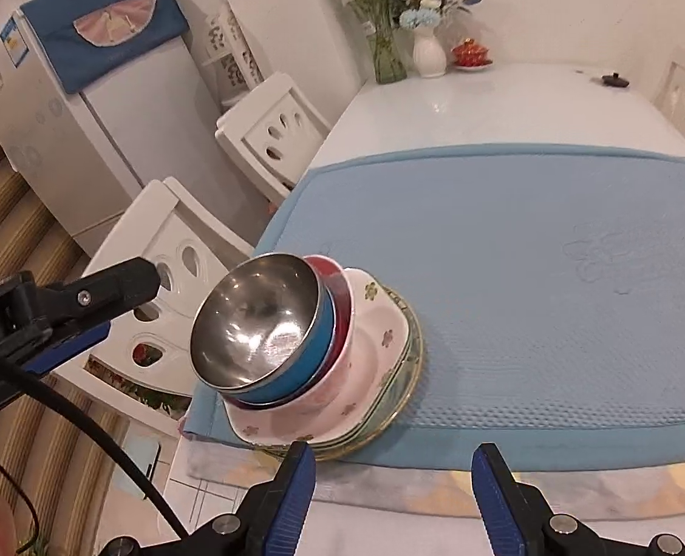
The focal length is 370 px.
Input: quick check: the green-rimmed plate @ (406,376) or the spot at (153,425) closer to cam? Return JSON.
Output: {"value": "green-rimmed plate @ (406,376)"}
Input: How far off is the blue mat @ (567,290) from the white flowered bowl @ (367,351) (m)? Return JSON.
Output: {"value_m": 0.215}
Input: Compute the depth of the white flowered bowl @ (367,351) in camera coordinates. Answer in m. Return JSON.
Output: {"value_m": 0.339}
Input: Please compare the blue mat @ (567,290) and the blue bowl @ (299,379) and say which is nearer to the camera. Return JSON.
Output: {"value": "blue bowl"}
Input: Could you estimate how far the spot at (468,499) is from the camera (m)? Return JSON.
Output: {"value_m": 0.240}
